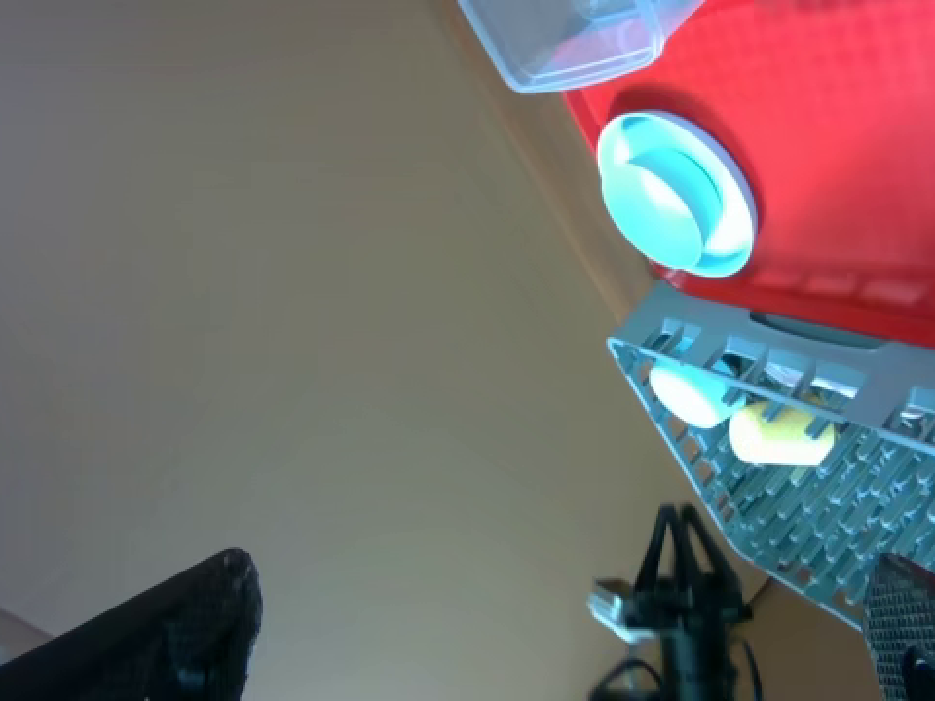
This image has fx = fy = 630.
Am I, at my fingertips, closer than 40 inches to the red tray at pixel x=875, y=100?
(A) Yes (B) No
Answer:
A
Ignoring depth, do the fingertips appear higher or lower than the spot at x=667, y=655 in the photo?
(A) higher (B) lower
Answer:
A
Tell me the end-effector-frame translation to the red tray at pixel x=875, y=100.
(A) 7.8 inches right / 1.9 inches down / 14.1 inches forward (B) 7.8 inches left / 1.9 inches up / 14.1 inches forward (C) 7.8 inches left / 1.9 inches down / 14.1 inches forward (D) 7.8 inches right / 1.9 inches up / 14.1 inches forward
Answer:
D
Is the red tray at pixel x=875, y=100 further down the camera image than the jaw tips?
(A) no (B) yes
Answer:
A
